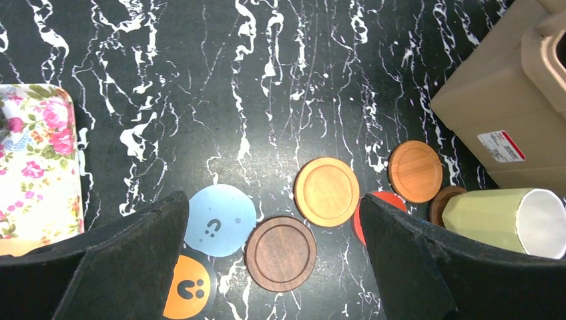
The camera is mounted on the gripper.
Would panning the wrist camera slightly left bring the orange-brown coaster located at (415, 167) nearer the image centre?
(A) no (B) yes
(A)

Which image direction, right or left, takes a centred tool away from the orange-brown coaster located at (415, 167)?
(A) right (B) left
(B)

